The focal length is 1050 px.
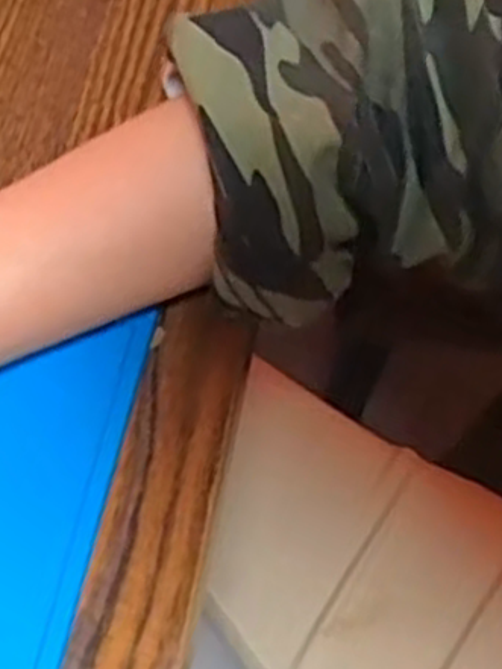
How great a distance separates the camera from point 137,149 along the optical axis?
294mm

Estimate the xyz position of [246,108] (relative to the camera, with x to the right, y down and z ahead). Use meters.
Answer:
(-0.001, -0.062, 0.285)

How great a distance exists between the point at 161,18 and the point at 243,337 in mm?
132

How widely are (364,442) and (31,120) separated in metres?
0.30

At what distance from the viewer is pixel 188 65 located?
29.7 cm

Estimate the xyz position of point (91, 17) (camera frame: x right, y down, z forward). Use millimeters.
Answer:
(-59, -117, 377)

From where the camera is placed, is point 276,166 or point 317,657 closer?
point 276,166

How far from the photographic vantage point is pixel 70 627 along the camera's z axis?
28.0 cm

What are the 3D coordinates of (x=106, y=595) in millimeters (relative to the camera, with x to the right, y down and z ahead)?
(-39, 69, 283)

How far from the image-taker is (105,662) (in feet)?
0.90

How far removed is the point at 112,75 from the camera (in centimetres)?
36.3

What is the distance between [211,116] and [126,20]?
10.8 centimetres

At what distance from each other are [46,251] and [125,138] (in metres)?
0.04

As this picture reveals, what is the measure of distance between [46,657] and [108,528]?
0.120 ft

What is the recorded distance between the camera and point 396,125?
29.6cm

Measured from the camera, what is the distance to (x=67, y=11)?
0.38 metres

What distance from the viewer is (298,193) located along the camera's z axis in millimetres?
283

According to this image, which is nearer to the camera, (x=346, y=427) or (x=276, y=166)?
(x=276, y=166)

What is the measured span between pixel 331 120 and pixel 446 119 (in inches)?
1.59

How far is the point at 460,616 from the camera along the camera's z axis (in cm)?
53.1
